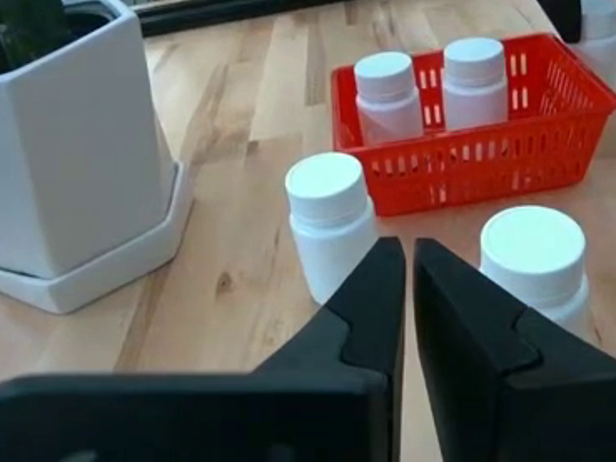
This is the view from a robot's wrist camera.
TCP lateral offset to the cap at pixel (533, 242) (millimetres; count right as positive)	54
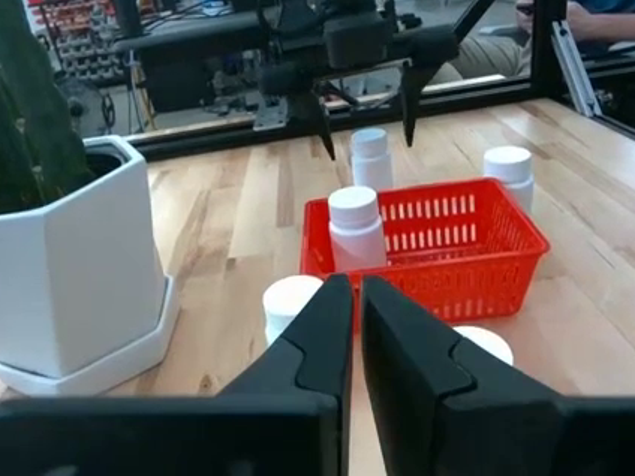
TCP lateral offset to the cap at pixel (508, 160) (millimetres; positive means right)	147
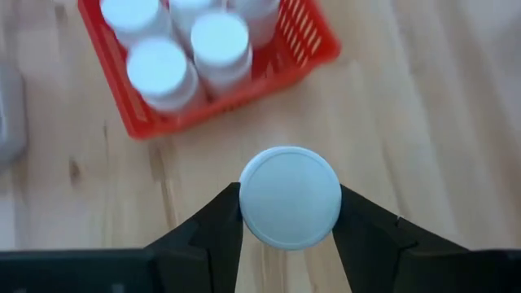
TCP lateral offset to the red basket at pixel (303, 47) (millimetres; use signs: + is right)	23
